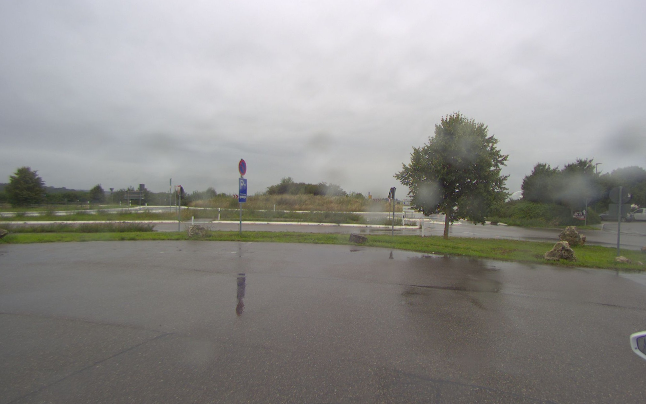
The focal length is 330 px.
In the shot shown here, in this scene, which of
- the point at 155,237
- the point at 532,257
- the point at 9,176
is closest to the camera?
the point at 532,257

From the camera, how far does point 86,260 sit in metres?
7.18

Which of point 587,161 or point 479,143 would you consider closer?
point 479,143

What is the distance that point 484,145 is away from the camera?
1561 centimetres

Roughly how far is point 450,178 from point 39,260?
1413cm

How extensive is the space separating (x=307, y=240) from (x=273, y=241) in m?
1.14

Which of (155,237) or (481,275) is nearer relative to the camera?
(155,237)

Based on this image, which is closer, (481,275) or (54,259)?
(54,259)

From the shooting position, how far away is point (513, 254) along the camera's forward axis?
968 cm

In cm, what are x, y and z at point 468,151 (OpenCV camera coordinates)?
(596, -213, 1386)

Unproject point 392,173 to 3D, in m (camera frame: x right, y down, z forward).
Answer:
(3.30, -1.48, 16.31)

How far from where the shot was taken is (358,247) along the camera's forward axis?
1181 cm

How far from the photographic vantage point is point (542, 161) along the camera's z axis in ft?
128

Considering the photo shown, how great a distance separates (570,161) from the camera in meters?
33.6

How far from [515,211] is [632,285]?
3561 cm

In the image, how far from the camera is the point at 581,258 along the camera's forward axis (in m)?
9.79

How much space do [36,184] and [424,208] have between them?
177 ft

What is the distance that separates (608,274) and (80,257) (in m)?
12.1

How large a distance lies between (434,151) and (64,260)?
13.7 meters

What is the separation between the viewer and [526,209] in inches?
1473

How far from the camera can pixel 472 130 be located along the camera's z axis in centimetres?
1418

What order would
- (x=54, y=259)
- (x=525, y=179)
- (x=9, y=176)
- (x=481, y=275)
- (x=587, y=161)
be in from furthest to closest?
1. (x=9, y=176)
2. (x=525, y=179)
3. (x=587, y=161)
4. (x=481, y=275)
5. (x=54, y=259)

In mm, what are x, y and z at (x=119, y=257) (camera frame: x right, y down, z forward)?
(-4698, 1170, 7576)
